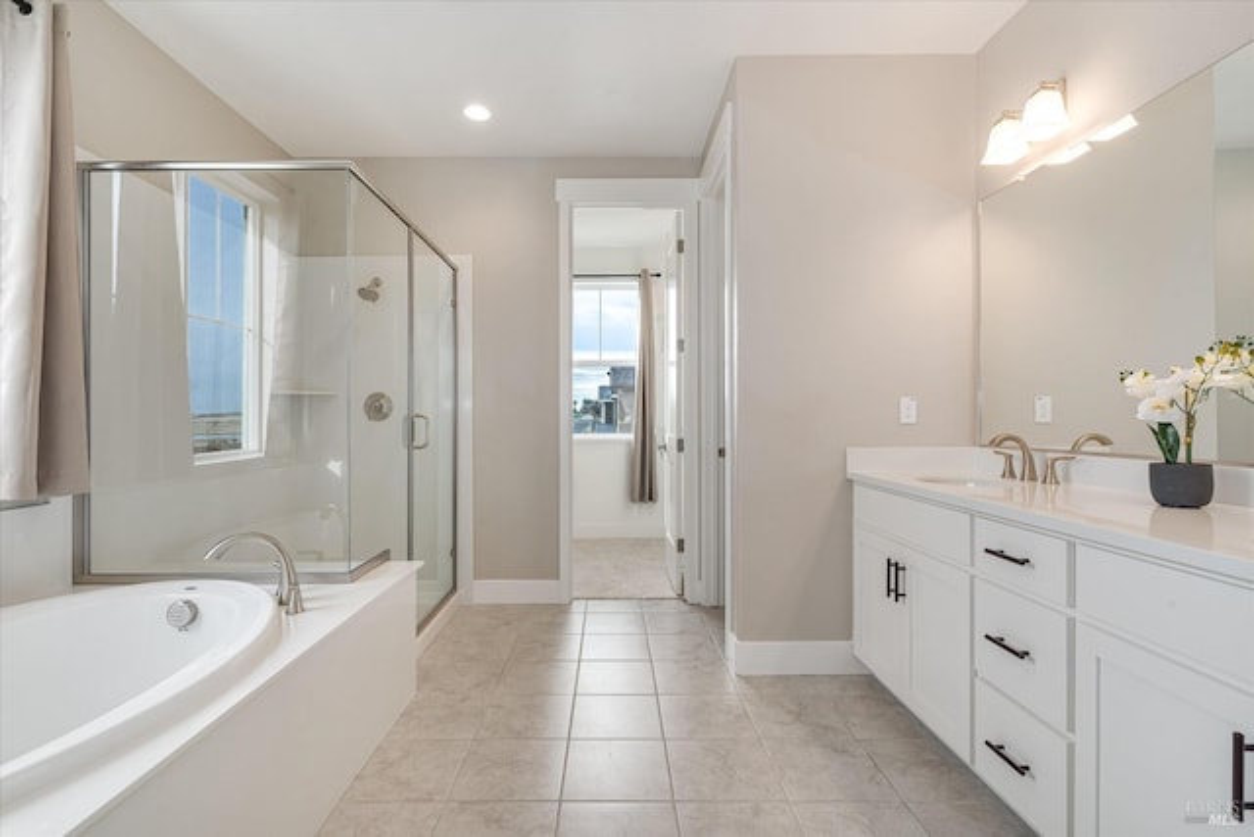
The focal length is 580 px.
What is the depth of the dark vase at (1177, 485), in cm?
144.9
